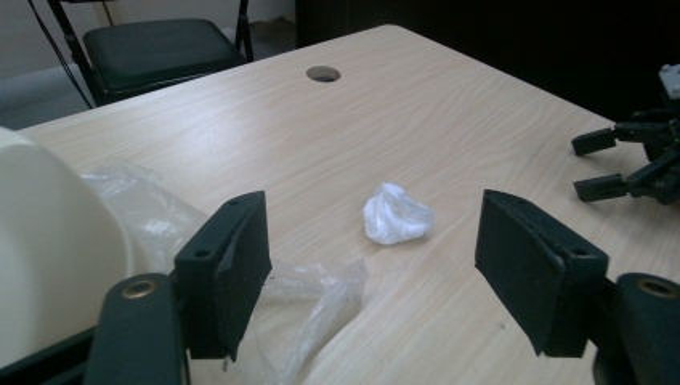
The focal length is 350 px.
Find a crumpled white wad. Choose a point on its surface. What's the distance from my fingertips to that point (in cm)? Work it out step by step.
Where the fingertips would meet: pixel (369, 215), depth: about 11.4 cm
Crumpled white wad: pixel (393, 214), depth: about 29.1 cm
Ahead = object depth - fingertip depth = 29.1 - 11.4 = 17.7 cm
Right of the fingertips: about 3.5 cm
Down from the fingertips: about 1.0 cm
Straight-line distance = sqrt(ahead^2 + right^2 + down^2) = sqrt(17.7^2 + 3.5^2 + 1.0^2) = 18.1 cm
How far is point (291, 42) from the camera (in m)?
1.974
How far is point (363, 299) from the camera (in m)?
0.261
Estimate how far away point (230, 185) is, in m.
0.333
